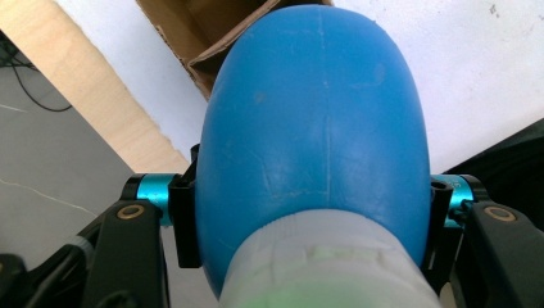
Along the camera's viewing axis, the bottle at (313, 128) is 7cm out.
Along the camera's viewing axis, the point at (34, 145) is 109cm out.
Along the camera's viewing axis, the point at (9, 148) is 109cm out.
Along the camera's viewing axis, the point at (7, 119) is 105cm out.
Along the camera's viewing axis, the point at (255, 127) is 7cm out.
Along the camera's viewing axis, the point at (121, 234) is 6cm out.
